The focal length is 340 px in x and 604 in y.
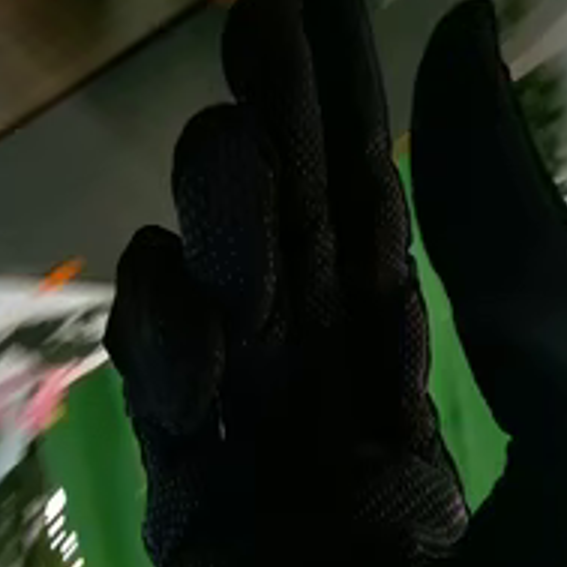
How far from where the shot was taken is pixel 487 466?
129.9cm

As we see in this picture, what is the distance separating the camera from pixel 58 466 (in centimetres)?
134.6

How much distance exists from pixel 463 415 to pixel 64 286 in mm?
1429

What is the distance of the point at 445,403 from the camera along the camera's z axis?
4.312 feet

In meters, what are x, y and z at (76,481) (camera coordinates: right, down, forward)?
(-0.790, 0.426, 1.353)

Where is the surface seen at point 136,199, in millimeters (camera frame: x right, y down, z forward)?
(-67, -22, 159)

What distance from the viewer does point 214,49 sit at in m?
0.11

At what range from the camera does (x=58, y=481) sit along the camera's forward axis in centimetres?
134.3

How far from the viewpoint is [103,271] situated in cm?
20.3

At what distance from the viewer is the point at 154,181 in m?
0.15

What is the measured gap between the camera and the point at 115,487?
1374mm

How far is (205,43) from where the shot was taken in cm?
10.2

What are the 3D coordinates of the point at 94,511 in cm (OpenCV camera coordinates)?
(-72.5, 49.3, 135.8)
